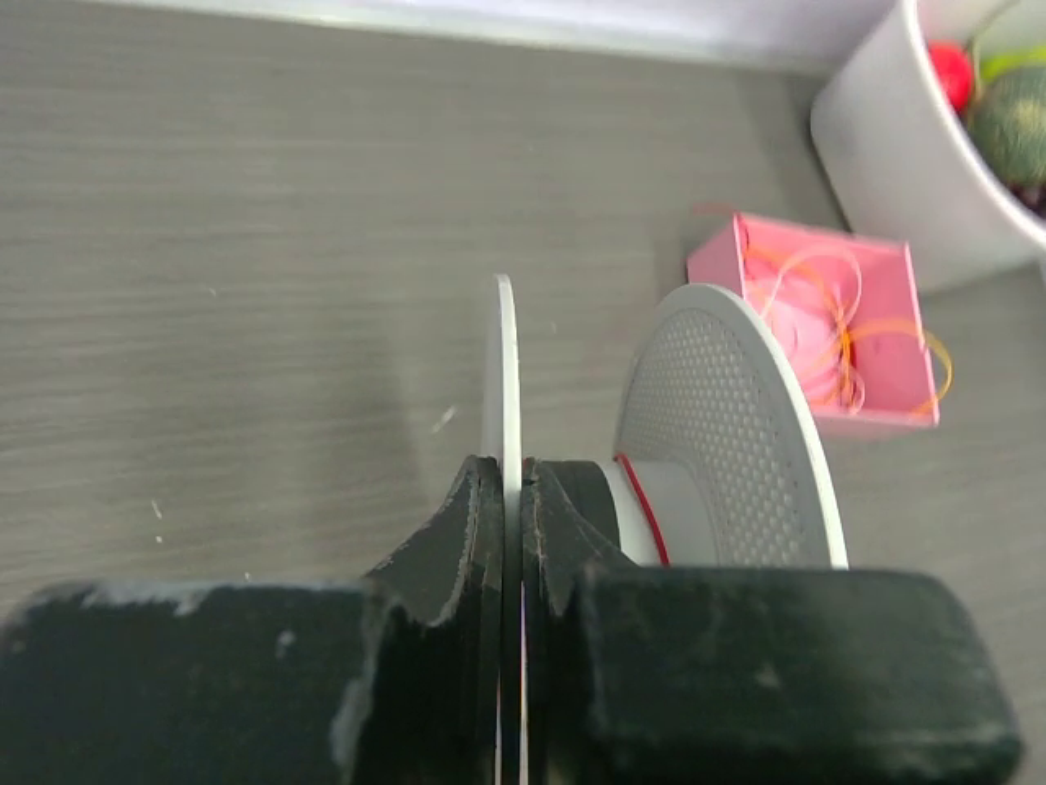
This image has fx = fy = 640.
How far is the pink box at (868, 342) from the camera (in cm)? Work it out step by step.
Actual size ≈ 21.0 cm
Edges: (757, 216), (937, 421)
Apparent size = √((937 − 757)² + (421 − 216)²) = 273 px
Depth = focal length × actual size ÷ apparent size = 640 × 21.0 ÷ 273 = 49.2 cm
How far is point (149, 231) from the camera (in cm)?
42.3
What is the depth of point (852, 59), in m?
0.573
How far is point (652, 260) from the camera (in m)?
0.538
